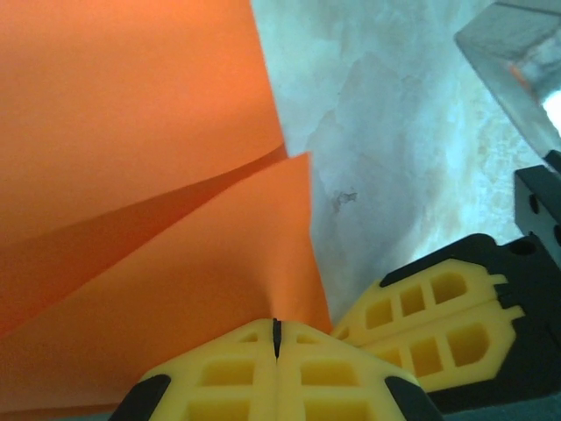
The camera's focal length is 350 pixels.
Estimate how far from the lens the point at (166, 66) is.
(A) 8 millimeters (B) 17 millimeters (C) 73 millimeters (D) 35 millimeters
(C)
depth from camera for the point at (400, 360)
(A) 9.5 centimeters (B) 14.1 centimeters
(A)
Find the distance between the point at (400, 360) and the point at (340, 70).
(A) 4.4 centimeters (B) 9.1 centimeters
(B)
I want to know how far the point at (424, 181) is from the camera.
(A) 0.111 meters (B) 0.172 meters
(B)
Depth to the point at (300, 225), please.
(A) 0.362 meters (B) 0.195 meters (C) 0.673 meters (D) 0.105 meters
(D)
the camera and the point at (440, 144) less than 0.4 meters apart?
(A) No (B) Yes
(B)
